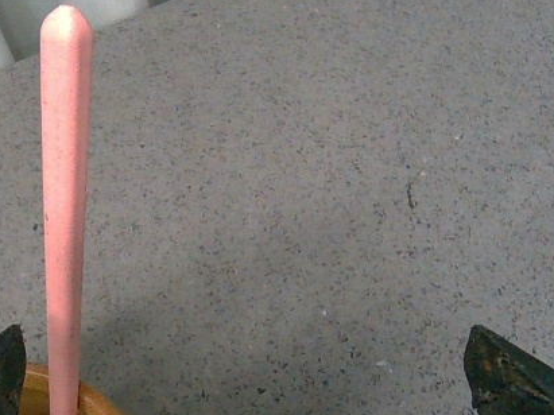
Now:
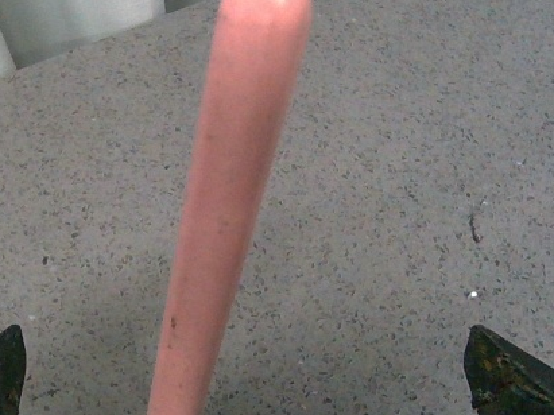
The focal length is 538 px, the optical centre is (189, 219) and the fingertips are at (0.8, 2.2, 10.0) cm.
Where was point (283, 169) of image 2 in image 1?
[244, 146]
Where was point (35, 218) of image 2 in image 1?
[28, 192]
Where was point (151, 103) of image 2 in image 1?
[131, 89]
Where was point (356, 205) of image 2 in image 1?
[307, 177]
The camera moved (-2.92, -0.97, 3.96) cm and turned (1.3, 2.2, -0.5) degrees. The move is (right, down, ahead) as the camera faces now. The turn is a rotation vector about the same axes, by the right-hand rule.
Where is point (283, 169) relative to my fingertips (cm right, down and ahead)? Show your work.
Same point in image 1: (244, 146)
Lens distortion: small
Without the rotation = (244, 146) rotated by (-1.3, -2.2, 0.5) degrees = (224, 159)
Disparity in x = 224 - 283 = -59 px
Pixels from centre = 224 - 189 = 35 px
Depth = (focal length * move right - pixels from centre * move ahead) / disparity = (538 * (-2.92) - 35 * 3.96) / (-59) = (-1570.96 - 138.6) / (-59) = -1709.56 / (-59) = 29.0 cm
Right of the camera = (x - centre x) * depth / focal length = (283 - 189) * 29.0 / 538 = 5.1 cm
Down from the camera = (y - centre y) * depth / focal length = (169 - 219) * 29.0 / 538 = -2.7 cm
From the fingertips = (right, down, depth) - fingertips = (5.1, -2.7, 29.0) - (0.8, 2.2, 10.0) = (4.3, -4.9, 19.0) cm
Between the fingers? no
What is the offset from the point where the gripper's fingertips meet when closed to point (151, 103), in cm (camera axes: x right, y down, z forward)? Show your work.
Same point in image 1: (131, 89)
Lens distortion: small
Without the rotation = (131, 89) rotated by (-1.3, -2.2, 0.5) degrees = (111, 101)
Disparity in x = 111 - 151 = -40 px
Pixels from centre = 111 - 189 = -78 px
Depth = (focal length * move right - pixels from centre * move ahead) / disparity = (538 * (-2.92) - (-78) * 3.96) / (-40) = (-1570.96 - (-308.88)) / (-40) = -1262.08 / (-40) = 31.6 cm
Right of the camera = (x - centre x) * depth / focal length = (151 - 189) * 31.6 / 538 = -2.2 cm
Down from the camera = (y - centre y) * depth / focal length = (103 - 219) * 31.6 / 538 = -6.8 cm
From the fingertips = (right, down, depth) - fingertips = (-2.2, -6.8, 31.6) - (0.8, 2.2, 10.0) = (-3.0, -9.0, 21.6) cm
Between the fingers? no
